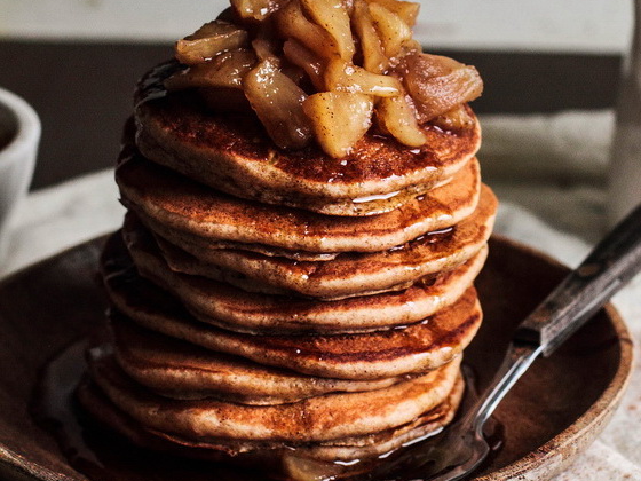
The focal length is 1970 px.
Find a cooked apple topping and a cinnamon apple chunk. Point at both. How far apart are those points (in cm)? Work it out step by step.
Cooked apple topping: pixel (324, 61), depth ≈ 56.9 cm
Cinnamon apple chunk: pixel (278, 104), depth ≈ 56.2 cm
Gap across the image ≈ 1.8 cm
Depth gap = 56.9 − 56.2 = 0.7 cm
Total distance = √(gap across the image² + depth gap²) = √(1.8² + 0.7²) = 1.9 cm
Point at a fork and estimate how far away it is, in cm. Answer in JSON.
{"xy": [521, 356], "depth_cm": 62.0}
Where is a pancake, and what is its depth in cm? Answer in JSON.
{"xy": [271, 454], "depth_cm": 57.6}
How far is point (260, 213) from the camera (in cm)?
55.9
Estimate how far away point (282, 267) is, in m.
0.56
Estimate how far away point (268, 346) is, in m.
0.57
